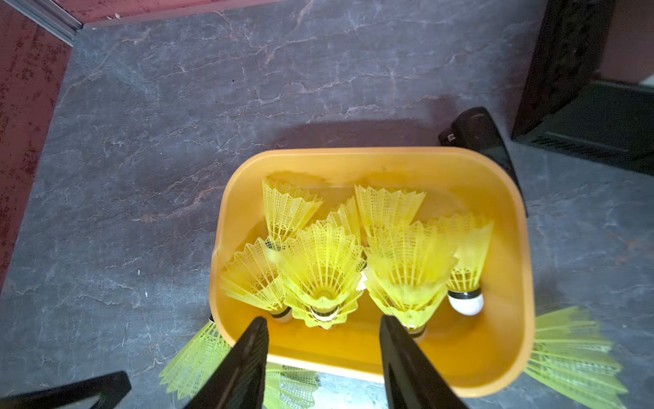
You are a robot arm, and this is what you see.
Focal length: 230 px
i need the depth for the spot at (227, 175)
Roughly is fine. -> 29cm.
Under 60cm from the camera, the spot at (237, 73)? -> Yes.
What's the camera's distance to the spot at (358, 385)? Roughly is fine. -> 22cm.
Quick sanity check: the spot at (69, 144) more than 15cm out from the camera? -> Yes.
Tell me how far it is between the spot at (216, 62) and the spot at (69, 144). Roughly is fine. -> 27cm.
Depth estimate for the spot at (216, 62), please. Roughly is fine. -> 33cm.
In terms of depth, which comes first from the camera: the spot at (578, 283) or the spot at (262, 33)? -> The spot at (578, 283).
